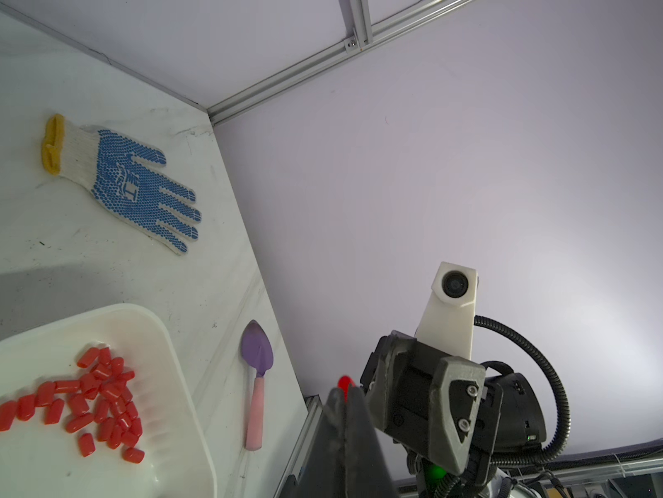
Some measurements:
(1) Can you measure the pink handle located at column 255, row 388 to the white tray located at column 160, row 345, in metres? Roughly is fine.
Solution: 0.23 metres
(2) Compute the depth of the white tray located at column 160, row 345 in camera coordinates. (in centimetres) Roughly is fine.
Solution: 33 centimetres
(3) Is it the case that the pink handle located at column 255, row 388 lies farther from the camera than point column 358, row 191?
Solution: no
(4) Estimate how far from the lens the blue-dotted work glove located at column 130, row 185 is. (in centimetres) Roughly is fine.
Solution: 41 centimetres
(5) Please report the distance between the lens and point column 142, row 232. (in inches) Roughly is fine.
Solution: 16 inches
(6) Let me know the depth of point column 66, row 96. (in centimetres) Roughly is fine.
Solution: 37 centimetres
